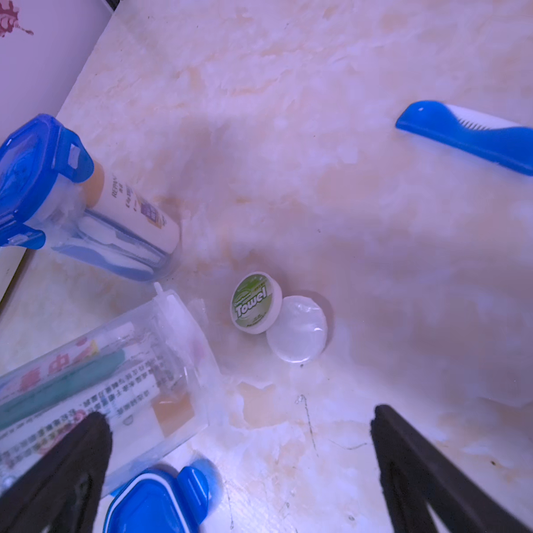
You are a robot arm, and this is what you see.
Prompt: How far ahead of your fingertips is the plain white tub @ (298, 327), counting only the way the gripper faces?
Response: Around 114 millimeters to go.

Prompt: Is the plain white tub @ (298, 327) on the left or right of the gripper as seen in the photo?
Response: Hmm, right.

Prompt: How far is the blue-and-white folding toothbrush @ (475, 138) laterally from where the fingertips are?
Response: Something like 163 millimeters right.

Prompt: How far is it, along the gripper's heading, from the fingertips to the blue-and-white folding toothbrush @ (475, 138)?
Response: That'd be 160 millimeters.

